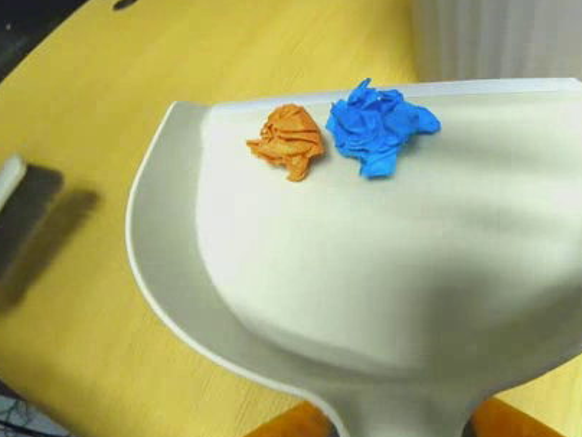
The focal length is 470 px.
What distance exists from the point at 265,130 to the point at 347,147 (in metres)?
0.04

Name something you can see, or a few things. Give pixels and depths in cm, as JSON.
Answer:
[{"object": "blue paper ball", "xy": [379, 124], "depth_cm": 17.4}, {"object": "orange paper ball", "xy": [291, 142], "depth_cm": 18.4}]

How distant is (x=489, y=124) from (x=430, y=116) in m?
0.02

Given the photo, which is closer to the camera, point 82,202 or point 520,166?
point 520,166

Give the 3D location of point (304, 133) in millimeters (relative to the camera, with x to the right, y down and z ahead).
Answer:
(5, -39, 184)

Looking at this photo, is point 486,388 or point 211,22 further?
point 211,22

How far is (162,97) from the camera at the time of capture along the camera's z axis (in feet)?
1.68

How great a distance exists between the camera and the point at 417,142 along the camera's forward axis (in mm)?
172

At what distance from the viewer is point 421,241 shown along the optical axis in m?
0.15

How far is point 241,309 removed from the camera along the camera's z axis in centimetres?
16.5

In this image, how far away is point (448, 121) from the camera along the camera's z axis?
0.17 meters

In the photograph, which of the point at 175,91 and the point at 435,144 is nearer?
the point at 435,144

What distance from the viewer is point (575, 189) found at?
0.461 ft

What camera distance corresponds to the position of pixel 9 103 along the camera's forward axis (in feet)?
2.14

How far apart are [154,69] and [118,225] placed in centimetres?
25.8

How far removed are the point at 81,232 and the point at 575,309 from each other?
430mm

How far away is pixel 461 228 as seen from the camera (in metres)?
0.15

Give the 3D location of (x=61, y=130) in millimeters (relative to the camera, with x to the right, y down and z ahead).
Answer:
(-309, -121, 544)
